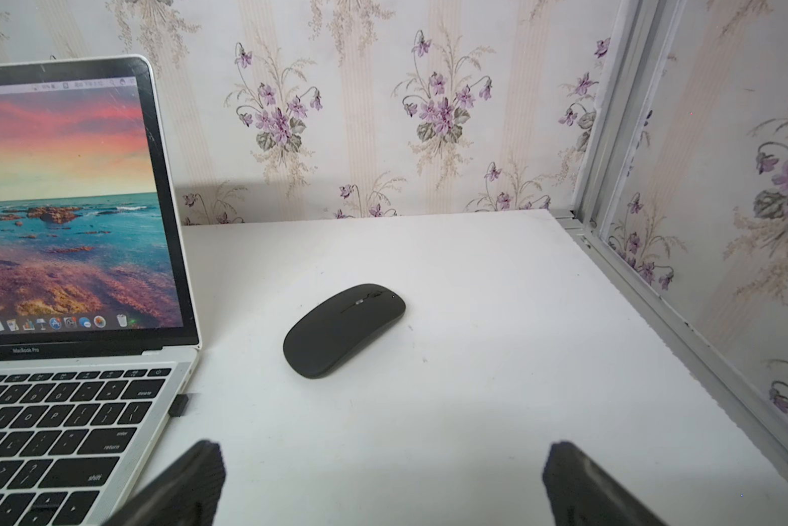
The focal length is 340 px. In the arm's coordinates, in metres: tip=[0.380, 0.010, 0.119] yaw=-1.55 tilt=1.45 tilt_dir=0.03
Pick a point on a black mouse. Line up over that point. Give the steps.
Black mouse: at (341, 325)
Going straight down, the gripper lands: below the image
Error right in the image ≈ -0.037 m
Error up in the image ≈ 0.160 m
Image right, in the arm's axes = (cos(yaw), sin(yaw)) = (cos(-1.55), sin(-1.55)) = (0.021, -1.000)
Image up, in the arm's axes = (-sin(yaw), cos(yaw)) = (1.000, 0.021)
Move = error right * image right + error up * image up = -0.037 * (0.021, -1.000) + 0.160 * (1.000, 0.021) = (0.159, 0.040) m
New position = tip + move = (0.380, 0.010) + (0.159, 0.040) = (0.539, 0.050) m
Length of the move = sqrt(0.159^2 + 0.040^2) = 0.164 m
Lined up before the move (within 0.02 m)? 0.164 >= 0.02, so no
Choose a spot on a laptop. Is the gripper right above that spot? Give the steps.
Laptop: at (47, 333)
Going straight down, the gripper lands: below the image
Error right in the image ≈ -0.287 m
Error up in the image ≈ 0.156 m
Image right, in the arm's axes = (cos(yaw), sin(yaw)) = (cos(-1.55), sin(-1.55)) = (0.021, -1.000)
Image up, in the arm's axes = (-sin(yaw), cos(yaw)) = (1.000, 0.021)
Move = error right * image right + error up * image up = -0.287 * (0.021, -1.000) + 0.156 * (1.000, 0.021) = (0.150, 0.290) m
New position = tip + move = (0.380, 0.010) + (0.150, 0.290) = (0.530, 0.300) m
Length of the move = sqrt(0.150^2 + 0.290^2) = 0.326 m
Lined up (within 0.02 m)? 0.326 >= 0.02, so no
